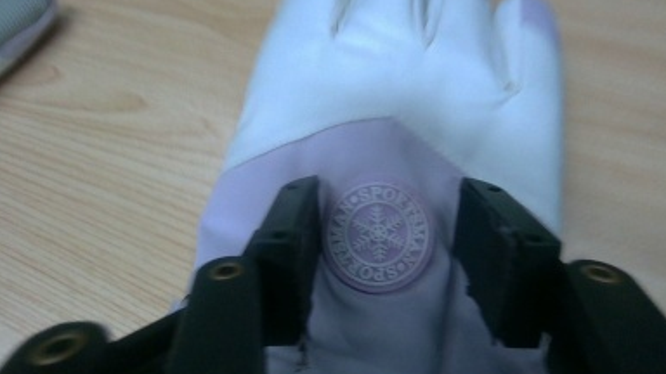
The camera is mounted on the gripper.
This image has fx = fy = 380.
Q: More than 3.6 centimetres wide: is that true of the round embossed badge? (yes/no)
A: no
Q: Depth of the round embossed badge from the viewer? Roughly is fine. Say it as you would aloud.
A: nine centimetres
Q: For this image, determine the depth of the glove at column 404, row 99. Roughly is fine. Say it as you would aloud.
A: eleven centimetres
